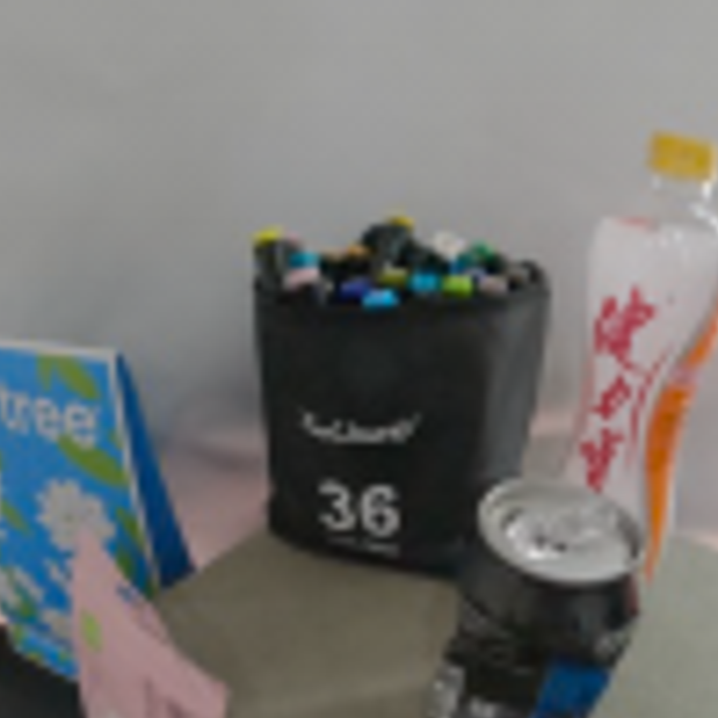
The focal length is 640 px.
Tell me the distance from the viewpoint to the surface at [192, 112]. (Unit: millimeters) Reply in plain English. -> 356 millimeters from the camera.
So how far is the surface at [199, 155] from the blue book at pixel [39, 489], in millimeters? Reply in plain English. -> Roughly 218 millimeters.
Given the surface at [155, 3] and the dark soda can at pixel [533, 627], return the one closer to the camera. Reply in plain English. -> The dark soda can at pixel [533, 627] sits closer.
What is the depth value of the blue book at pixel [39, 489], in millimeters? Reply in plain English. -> Depth: 341 millimeters.
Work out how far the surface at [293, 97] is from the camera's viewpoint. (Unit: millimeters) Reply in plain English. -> 360 millimeters from the camera.
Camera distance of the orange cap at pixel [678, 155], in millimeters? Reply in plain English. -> Roughly 226 millimeters.
